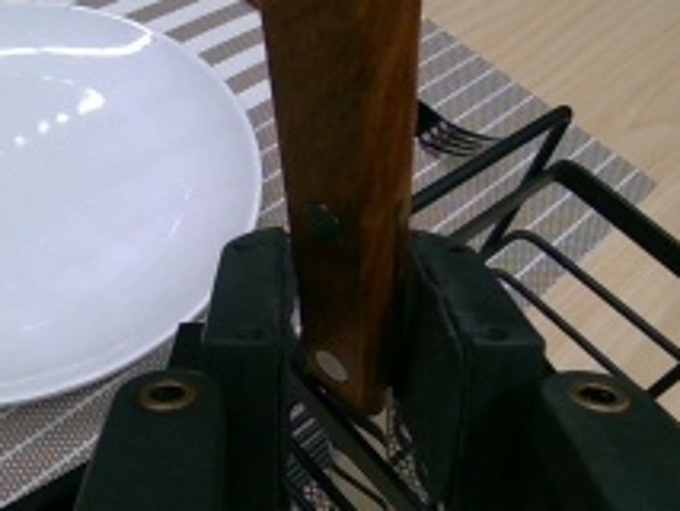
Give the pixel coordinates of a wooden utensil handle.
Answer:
[343,113]

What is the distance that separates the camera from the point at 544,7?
1.367 feet

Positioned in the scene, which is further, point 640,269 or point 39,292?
point 640,269

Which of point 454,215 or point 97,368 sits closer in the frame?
point 97,368

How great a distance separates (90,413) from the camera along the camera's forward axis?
0.228 meters

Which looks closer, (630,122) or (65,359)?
(65,359)

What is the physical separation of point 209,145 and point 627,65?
9.75 inches

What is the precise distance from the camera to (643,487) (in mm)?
60

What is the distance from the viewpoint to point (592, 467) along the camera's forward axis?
0.062 metres

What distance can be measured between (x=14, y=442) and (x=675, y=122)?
13.80 inches

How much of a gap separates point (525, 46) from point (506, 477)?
1.155 ft

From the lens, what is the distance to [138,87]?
1.006 feet

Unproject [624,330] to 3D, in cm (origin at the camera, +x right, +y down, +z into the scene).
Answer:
(11.6, 3.1, 29.5)

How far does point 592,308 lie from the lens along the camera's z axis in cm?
29.8

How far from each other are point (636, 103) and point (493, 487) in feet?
1.148

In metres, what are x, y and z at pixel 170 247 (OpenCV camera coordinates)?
(-0.066, -0.003, 0.263)

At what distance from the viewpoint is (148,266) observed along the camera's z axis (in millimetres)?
257

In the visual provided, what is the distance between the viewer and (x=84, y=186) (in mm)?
274
